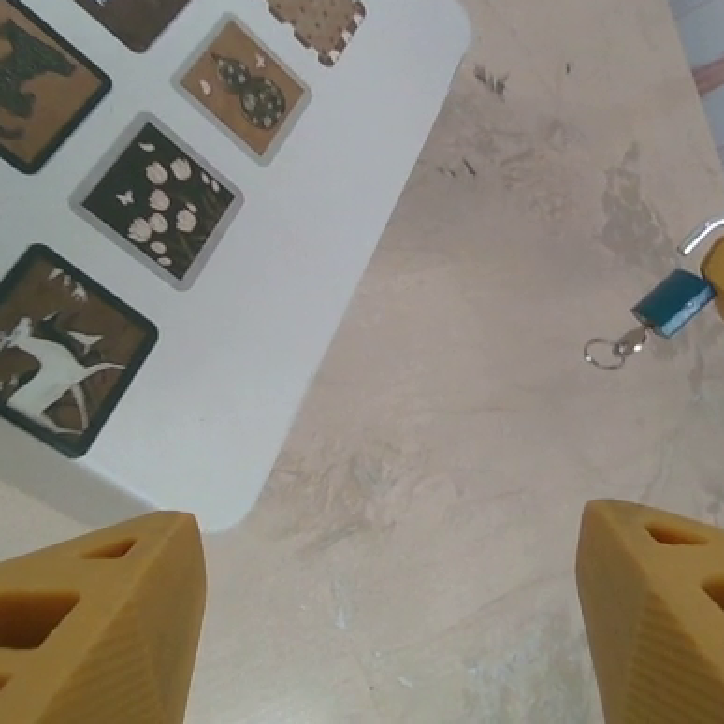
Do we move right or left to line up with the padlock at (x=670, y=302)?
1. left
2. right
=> 2
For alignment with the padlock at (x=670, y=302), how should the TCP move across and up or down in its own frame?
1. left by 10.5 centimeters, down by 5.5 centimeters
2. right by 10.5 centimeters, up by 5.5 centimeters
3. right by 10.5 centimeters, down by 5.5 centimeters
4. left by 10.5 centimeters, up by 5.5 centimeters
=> 3
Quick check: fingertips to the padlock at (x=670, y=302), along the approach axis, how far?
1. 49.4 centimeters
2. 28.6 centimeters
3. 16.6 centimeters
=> 3
